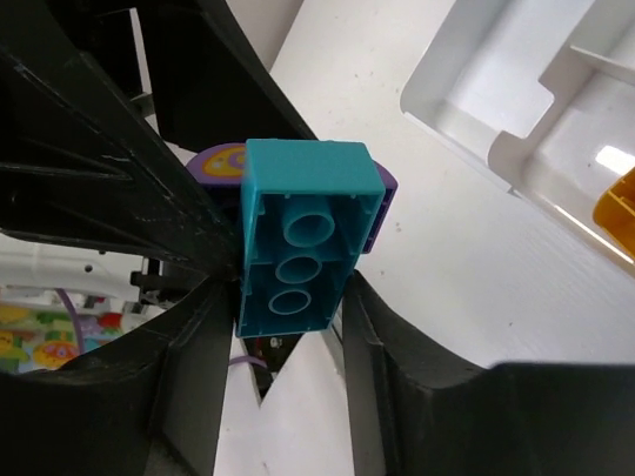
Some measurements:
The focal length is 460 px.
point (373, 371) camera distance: 3 in
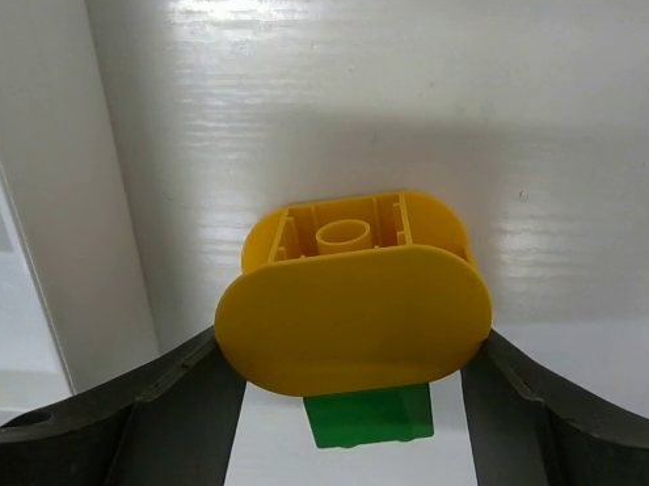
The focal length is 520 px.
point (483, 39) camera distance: 4 in
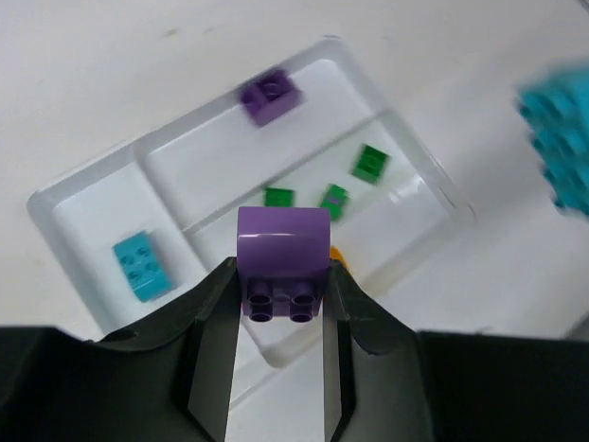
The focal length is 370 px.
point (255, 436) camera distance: 14 in
